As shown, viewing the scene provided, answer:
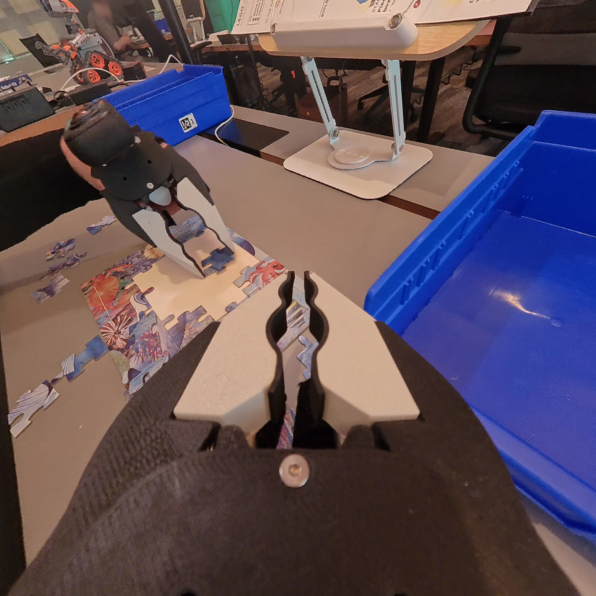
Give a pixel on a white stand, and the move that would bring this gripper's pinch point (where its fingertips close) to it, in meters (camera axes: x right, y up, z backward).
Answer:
(358, 161), offset (0.101, 0.215, -0.269)

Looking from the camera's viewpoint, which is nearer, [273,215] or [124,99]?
[273,215]

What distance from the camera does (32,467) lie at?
8.88 inches

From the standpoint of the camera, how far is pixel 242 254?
13.72 inches

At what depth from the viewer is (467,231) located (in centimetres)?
23.3

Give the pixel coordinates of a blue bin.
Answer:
[516, 290]

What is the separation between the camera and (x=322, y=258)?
1.043ft

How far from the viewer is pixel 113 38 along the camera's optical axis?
264.2 centimetres

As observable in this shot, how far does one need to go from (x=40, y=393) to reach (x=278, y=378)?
344 millimetres

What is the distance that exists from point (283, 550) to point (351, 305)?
0.077 m

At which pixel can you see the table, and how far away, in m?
(306,225), 0.361 m

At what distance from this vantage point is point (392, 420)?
0.206 feet

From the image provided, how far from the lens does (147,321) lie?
0.304 metres

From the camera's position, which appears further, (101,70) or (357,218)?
(101,70)

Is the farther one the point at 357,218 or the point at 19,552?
the point at 357,218

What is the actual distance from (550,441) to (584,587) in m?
0.072

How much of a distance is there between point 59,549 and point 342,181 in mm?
447

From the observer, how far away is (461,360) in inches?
8.44

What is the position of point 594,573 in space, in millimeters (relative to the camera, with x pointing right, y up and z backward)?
(164, -153, -138)

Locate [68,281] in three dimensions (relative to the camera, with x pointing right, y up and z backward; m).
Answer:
(-0.348, 0.026, -0.379)
